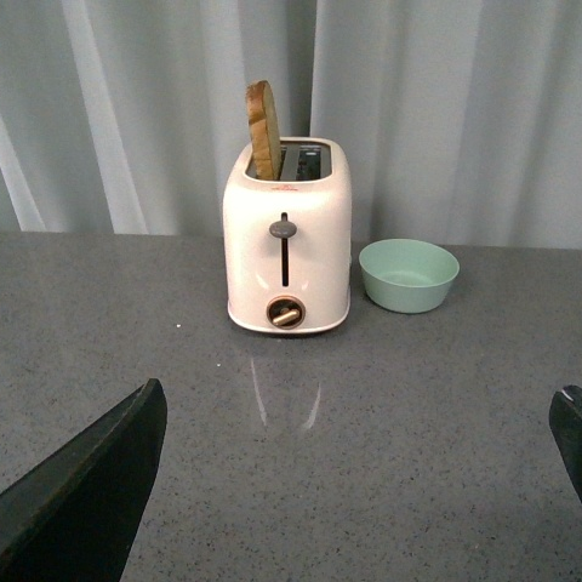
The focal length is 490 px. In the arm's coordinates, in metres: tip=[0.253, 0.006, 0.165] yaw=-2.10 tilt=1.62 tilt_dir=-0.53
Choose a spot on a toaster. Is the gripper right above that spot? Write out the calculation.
Toaster: at (285, 224)
Where the gripper would land: below the picture
Error right in the picture ≈ -0.029 m
Error up in the picture ≈ 0.334 m
Picture right, in the arm's axes = (cos(yaw), sin(yaw)) = (cos(-2.10), sin(-2.10)) = (-0.505, -0.863)
Picture up, in the arm's axes = (-sin(yaw), cos(yaw)) = (0.863, -0.505)
Move = error right × picture right + error up × picture up = -0.029 × (-0.505, -0.863) + 0.334 × (0.863, -0.505) = (0.303, -0.144) m
Goal = tip + move = (0.253, 0.006) + (0.303, -0.144) = (0.556, -0.138) m
Length of the move = √(0.303² + (-0.144)²) = 0.335 m
Lined up (within 0.02 m)? 0.335 ≥ 0.02, so no
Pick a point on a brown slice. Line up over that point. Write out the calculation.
Brown slice: at (264, 127)
Where the gripper would land: below the picture
Error right in the picture ≈ -0.054 m
Error up in the picture ≈ 0.425 m
Picture right, in the arm's axes = (cos(yaw), sin(yaw)) = (cos(-2.10), sin(-2.10)) = (-0.505, -0.863)
Picture up, in the arm's axes = (-sin(yaw), cos(yaw)) = (0.863, -0.505)
Move = error right × picture right + error up × picture up = -0.054 × (-0.505, -0.863) + 0.425 × (0.863, -0.505) = (0.394, -0.168) m
Goal = tip + move = (0.253, 0.006) + (0.394, -0.168) = (0.647, -0.162) m
Length of the move = √(0.394² + (-0.168)²) = 0.428 m
Lined up before moving (within 0.02 m)? 0.428 ≥ 0.02, so no
